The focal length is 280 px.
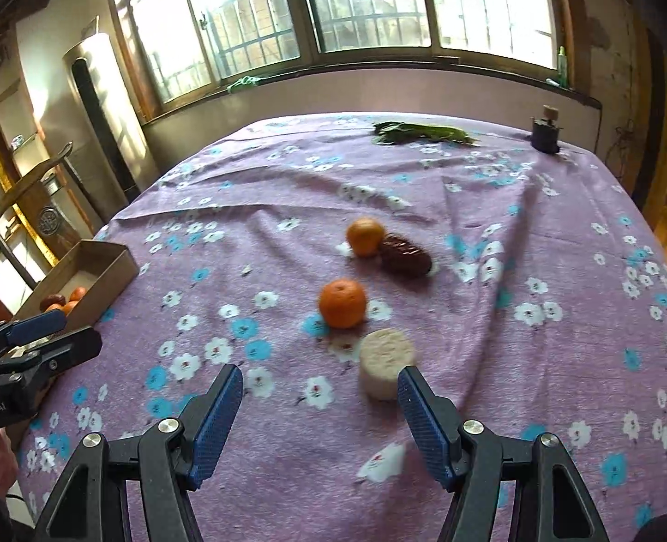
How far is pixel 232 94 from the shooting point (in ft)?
4.239

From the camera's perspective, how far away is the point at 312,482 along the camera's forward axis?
0.395 ft

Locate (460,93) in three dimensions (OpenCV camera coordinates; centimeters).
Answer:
(53.9, -75.6, 93.2)

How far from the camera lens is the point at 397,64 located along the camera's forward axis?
37.69 inches

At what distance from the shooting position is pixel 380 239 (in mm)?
227

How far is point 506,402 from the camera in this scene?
133mm

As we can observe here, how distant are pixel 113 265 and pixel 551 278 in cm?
44.3

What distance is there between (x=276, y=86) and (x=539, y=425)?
5.081 feet

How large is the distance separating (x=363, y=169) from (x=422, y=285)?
0.722 feet

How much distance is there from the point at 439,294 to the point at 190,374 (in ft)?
0.636

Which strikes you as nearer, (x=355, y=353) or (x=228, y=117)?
(x=355, y=353)

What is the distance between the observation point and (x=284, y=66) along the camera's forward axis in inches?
48.81

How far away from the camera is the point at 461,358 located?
141mm

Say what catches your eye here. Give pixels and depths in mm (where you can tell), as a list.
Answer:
- dark date [405, 255]: 208 mm
- pale chunk [386, 362]: 140 mm
- wooden chair [28, 198]

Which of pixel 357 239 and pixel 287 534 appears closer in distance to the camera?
pixel 287 534

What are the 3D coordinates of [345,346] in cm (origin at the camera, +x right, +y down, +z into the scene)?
(0.8, 4.9, 18.3)

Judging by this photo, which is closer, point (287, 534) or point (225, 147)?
point (287, 534)

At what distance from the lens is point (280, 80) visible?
116.8 cm
